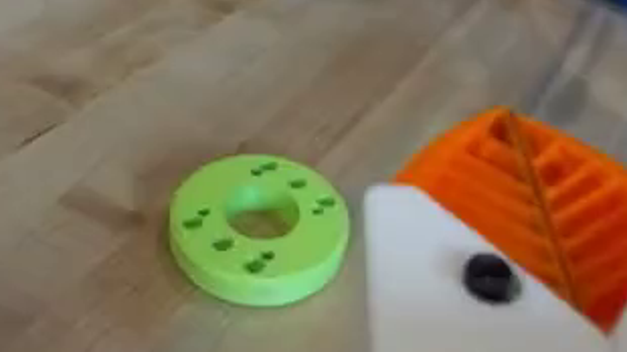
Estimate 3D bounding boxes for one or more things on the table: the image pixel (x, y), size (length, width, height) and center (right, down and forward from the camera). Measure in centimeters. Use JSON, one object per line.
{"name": "green round disc", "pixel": [243, 229], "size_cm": [8.7, 7.9, 2.2], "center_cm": [-2.7, 3.0, 37.6]}

